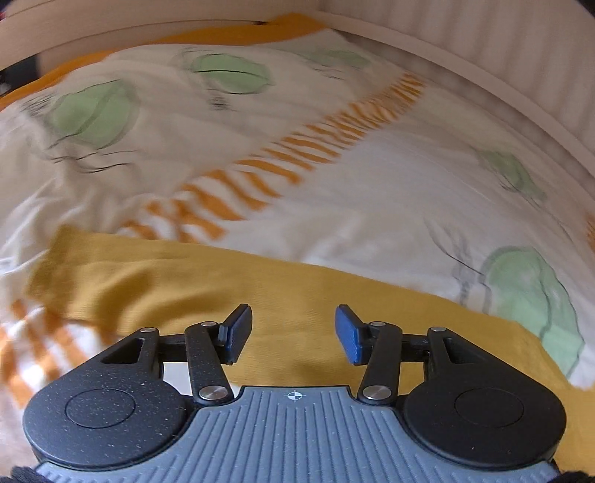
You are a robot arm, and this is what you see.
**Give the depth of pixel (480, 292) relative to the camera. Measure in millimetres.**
~252 millimetres.

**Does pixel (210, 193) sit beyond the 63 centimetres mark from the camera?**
No.

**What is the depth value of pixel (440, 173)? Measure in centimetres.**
~41.3 centimetres.

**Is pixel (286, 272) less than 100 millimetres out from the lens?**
No.

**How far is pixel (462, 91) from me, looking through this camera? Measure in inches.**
~28.3 inches.

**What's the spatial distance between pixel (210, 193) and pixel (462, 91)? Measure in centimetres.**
~94.5 centimetres.

